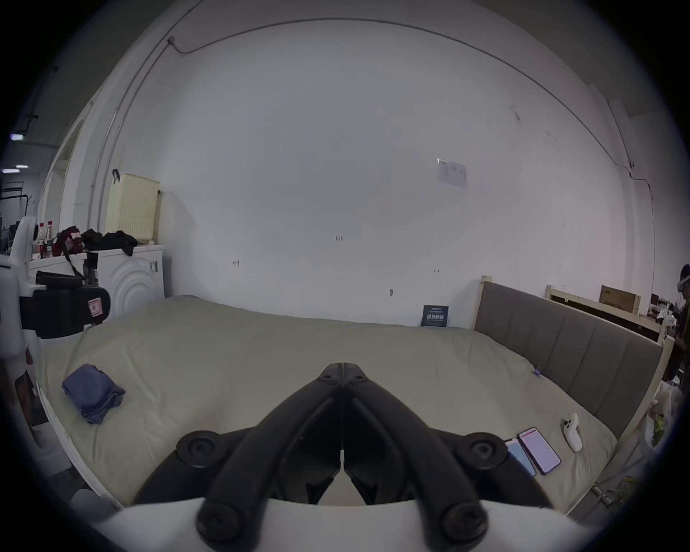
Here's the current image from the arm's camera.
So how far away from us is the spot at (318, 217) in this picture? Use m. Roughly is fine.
approx. 1.12 m

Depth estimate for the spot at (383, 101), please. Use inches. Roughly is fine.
approx. 39 in

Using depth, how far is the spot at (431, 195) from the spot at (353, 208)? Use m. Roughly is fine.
approx. 0.48 m

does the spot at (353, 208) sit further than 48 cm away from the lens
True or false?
true

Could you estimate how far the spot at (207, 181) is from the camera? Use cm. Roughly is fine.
approx. 109 cm

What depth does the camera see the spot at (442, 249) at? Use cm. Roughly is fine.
approx. 113 cm

